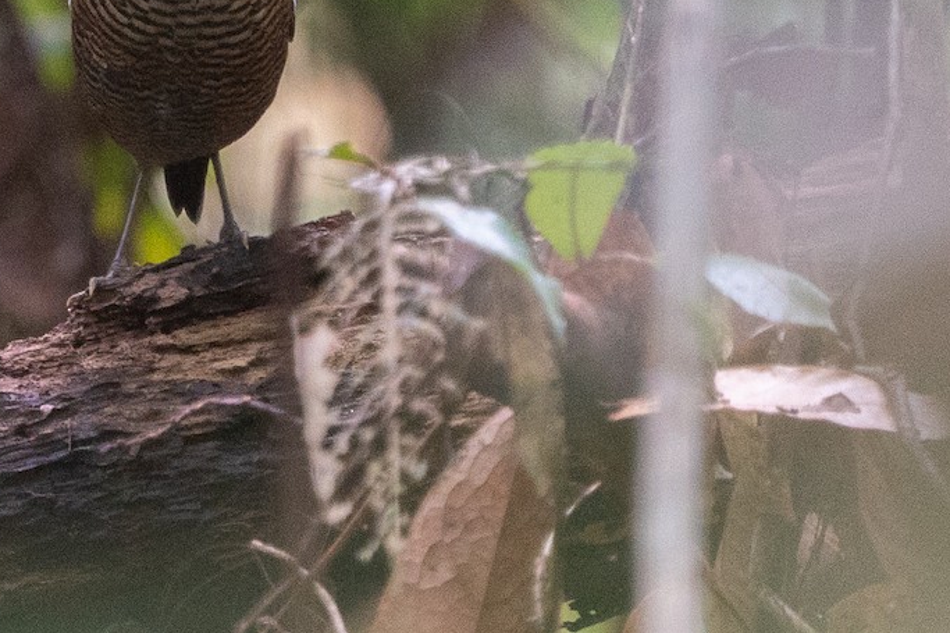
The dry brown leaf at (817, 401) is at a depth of 88.0 centimetres.
